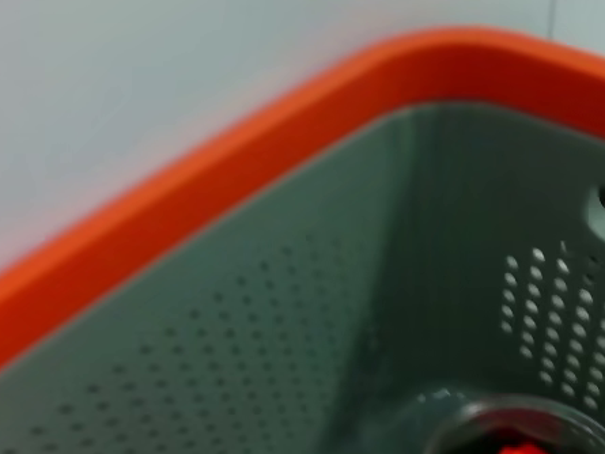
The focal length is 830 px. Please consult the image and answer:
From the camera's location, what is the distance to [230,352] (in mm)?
300

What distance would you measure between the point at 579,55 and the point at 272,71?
0.10 meters

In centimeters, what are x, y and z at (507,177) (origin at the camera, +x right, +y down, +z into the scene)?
(7.3, -1.8, 29.6)

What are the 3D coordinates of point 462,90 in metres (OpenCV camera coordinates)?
(0.054, -0.046, 0.282)

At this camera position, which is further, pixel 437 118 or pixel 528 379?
pixel 528 379

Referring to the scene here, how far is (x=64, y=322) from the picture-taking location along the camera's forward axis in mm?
242

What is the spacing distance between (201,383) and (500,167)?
132 millimetres

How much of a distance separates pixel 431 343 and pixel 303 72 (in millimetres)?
158

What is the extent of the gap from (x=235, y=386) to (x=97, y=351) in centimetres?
7.2

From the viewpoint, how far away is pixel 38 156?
0.22m

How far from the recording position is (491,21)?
32.9cm

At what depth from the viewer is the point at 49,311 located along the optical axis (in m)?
0.24

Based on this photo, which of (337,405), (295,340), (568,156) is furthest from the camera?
(337,405)

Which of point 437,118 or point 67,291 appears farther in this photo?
point 437,118

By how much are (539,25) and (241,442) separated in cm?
21.4

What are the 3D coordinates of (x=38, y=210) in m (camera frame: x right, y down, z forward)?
(-0.074, -0.005, 0.233)

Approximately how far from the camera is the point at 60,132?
0.23 m

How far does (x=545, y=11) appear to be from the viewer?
35.3cm

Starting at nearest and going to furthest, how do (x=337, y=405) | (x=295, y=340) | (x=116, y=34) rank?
(x=116, y=34) → (x=295, y=340) → (x=337, y=405)

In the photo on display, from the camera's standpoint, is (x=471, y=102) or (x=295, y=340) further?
(x=295, y=340)

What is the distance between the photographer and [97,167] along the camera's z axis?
23.8 centimetres

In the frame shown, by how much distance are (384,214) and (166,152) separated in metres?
0.10

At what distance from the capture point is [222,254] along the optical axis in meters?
0.27
